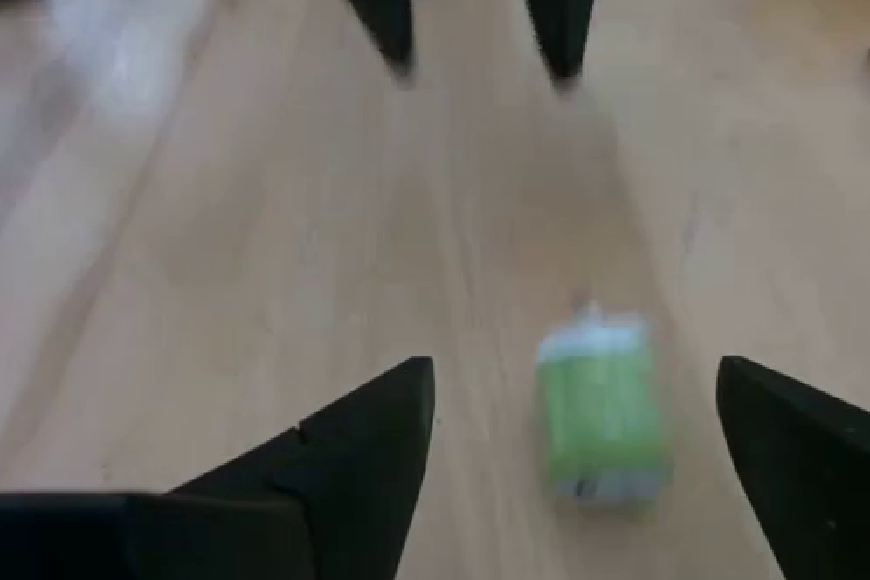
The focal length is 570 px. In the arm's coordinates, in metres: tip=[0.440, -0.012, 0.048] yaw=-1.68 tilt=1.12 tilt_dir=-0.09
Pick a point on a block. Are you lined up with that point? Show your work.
Block: at (603, 418)
Going straight down, the gripper lands at: (569, 450)
Gap right in the image ≈ 0.007 m
Gap up in the image ≈ 0.006 m
Image right, in the arm's axes = (cos(yaw), sin(yaw)) = (cos(-1.68), sin(-1.68)) = (-0.109, -0.994)
Image up, in the arm's axes = (-sin(yaw), cos(yaw)) = (0.994, -0.109)
Move = gap right × image right + gap up × image up = 0.007 × (-0.109, -0.994) + 0.006 × (0.994, -0.109) = (0.005, -0.008) m
New position = tip + move = (0.440, -0.012) + (0.005, -0.008) = (0.445, -0.020) m
Distance to move = √(0.005² + (-0.008)²) = 0.009 m
Lined up (within 0.02 m)? 0.009 < 0.02, so yes
